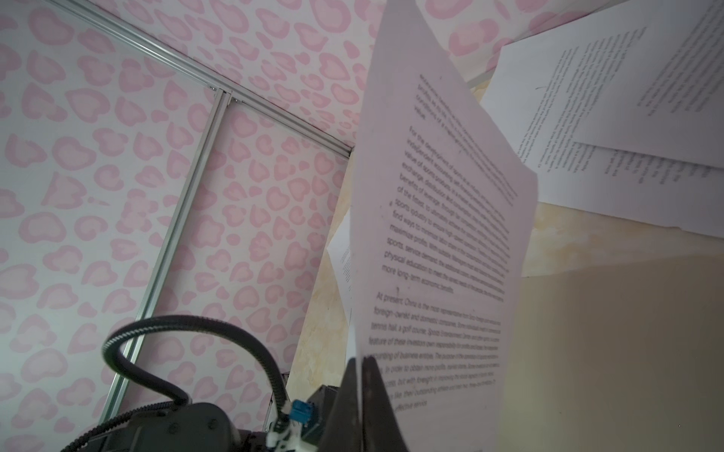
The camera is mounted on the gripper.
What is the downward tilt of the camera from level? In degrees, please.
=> 28 degrees
